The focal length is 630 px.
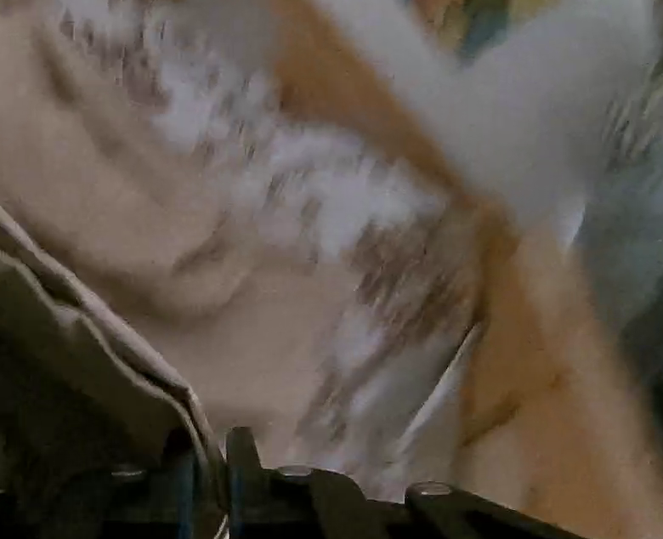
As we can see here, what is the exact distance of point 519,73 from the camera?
0.878m

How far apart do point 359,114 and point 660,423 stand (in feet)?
1.828

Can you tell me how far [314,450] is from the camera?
450 millimetres

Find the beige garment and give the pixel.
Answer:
(69,183)

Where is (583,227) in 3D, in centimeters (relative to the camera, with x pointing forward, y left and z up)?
(68.2, -28.7, 4.8)

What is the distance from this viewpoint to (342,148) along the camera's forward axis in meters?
0.775

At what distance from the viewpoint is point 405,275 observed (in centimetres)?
68.1

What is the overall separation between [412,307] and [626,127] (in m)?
0.327

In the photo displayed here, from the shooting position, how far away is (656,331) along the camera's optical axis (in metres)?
0.492

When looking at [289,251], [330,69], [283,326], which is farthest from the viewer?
[330,69]

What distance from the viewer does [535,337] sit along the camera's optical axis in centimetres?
66.7

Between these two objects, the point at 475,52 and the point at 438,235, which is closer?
the point at 438,235

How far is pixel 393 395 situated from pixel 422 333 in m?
0.093

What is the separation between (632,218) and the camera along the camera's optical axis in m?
0.584

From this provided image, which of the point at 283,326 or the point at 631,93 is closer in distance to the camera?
the point at 283,326

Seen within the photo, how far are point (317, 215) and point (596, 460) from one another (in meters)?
0.363

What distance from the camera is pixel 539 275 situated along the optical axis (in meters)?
0.791

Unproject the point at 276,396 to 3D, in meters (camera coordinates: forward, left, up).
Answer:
(0.463, 0.039, -0.093)
